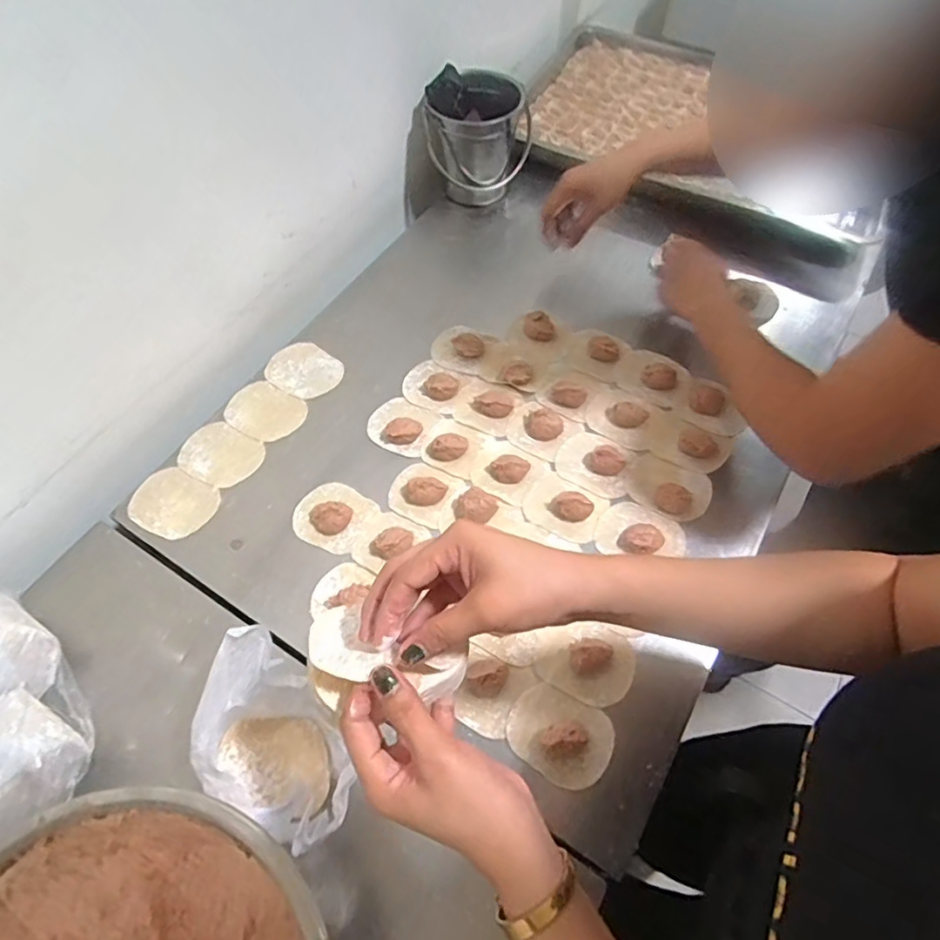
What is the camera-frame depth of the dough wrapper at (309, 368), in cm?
71.2
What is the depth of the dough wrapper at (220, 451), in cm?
65.0
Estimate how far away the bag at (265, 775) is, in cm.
46.2
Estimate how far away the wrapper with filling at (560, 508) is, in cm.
60.5
